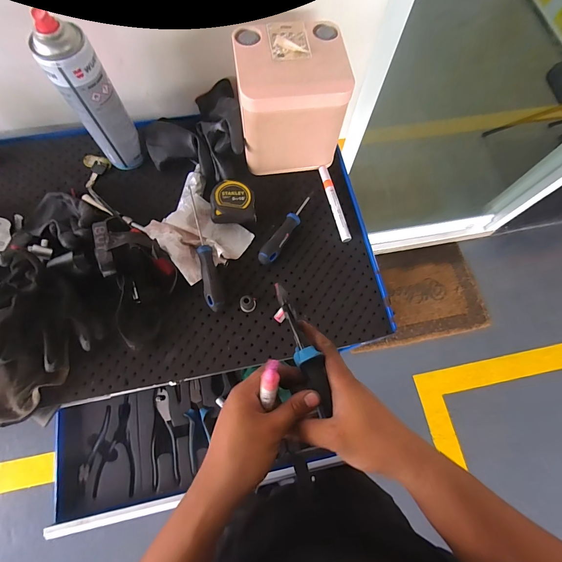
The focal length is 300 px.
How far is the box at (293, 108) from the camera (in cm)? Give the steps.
Edges: (293, 21), (293, 172)
Physical size parallel to the image plane ≈ 23.9 cm
Size in the image = 172 - 21 = 151 px
Depth = focal length * physical size / size in the image = 300 * 23.9 / 151 = 47.5 cm
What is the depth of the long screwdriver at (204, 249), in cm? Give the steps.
Edges: (190, 188), (211, 309)
Physical size parallel to the image plane ≈ 18.9 cm
Size in the image = sqrt((211 - 190)^2 + (309 - 188)^2) = 123 px
Depth = focal length * physical size / size in the image = 300 * 18.9 / 123 = 46.1 cm
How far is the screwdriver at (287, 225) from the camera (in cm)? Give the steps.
Edges: (310, 193), (263, 264)
Physical size parallel to the image plane ≈ 13.9 cm
Size in the image = sqrt((310 - 263)^2 + (264 - 193)^2) = 85 px
Depth = focal length * physical size / size in the image = 300 * 13.9 / 85 = 49.1 cm
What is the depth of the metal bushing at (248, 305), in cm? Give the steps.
Edges: (247, 295), (247, 313)
Physical size parallel to the image plane ≈ 2.8 cm
Size in the image = 313 - 295 = 18 px
Depth = focal length * physical size / size in the image = 300 * 2.8 / 18 = 46.7 cm
